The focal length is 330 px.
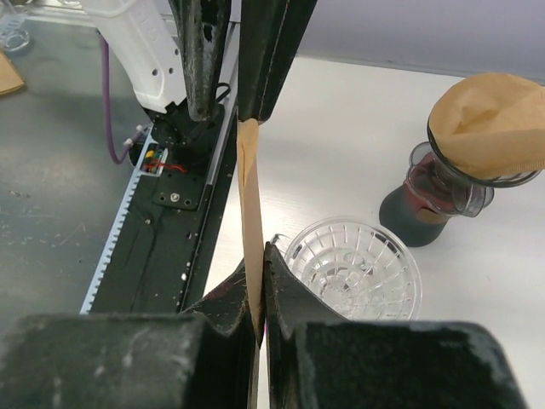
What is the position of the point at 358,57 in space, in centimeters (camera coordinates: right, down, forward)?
(17.3, -30.2, 67.0)

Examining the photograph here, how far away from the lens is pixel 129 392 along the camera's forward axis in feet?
0.095

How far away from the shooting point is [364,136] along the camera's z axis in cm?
55.1

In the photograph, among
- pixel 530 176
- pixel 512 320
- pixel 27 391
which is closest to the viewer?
pixel 27 391

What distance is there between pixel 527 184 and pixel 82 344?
2.086 feet

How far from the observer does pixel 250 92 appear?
88 mm

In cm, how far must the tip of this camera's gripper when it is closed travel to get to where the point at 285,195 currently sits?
36.5

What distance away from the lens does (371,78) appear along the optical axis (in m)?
0.601

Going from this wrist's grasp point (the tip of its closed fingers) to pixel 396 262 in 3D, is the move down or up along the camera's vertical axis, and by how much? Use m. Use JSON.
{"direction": "down", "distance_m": 0.024}

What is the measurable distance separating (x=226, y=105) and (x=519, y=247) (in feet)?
1.656

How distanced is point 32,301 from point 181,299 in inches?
8.03

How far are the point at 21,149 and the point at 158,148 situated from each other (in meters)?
0.232

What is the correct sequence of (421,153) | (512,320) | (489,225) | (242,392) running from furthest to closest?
1. (489,225)
2. (512,320)
3. (421,153)
4. (242,392)

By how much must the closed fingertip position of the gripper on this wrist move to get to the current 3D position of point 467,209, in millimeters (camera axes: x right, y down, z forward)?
(177, -19, 144)

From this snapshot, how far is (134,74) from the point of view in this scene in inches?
14.33

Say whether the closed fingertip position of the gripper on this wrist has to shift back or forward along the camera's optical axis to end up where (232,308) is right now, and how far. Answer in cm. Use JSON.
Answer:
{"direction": "back", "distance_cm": 6.9}

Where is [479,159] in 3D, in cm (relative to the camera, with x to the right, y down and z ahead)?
(18.0, -4.2, 28.9)

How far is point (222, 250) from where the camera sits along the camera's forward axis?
479 mm

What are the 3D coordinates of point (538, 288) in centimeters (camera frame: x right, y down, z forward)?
(36.2, 11.0, 44.9)

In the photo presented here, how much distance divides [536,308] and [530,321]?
2.0 centimetres

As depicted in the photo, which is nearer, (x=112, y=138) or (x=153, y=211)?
(x=153, y=211)

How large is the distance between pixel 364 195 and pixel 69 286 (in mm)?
444

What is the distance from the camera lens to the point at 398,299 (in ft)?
0.837

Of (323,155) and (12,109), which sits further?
(12,109)

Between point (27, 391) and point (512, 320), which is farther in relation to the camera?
point (512, 320)

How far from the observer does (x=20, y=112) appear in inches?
22.86

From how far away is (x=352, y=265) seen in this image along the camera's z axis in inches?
11.34
